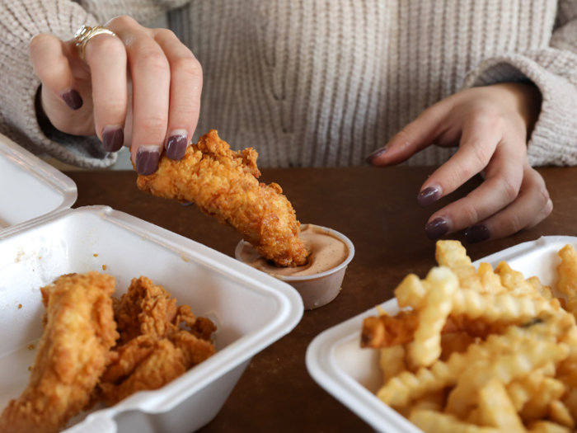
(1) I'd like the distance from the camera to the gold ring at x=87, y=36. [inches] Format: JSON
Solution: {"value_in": 17.9}
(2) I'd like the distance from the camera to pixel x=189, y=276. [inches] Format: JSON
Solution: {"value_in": 14.1}
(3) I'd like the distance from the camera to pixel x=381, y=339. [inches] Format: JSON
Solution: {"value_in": 11.1}
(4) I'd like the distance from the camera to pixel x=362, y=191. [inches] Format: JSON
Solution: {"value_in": 21.3}
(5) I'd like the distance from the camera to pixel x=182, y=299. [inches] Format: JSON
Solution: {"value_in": 14.3}
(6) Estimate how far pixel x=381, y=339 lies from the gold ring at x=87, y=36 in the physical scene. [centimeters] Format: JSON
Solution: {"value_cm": 28.6}
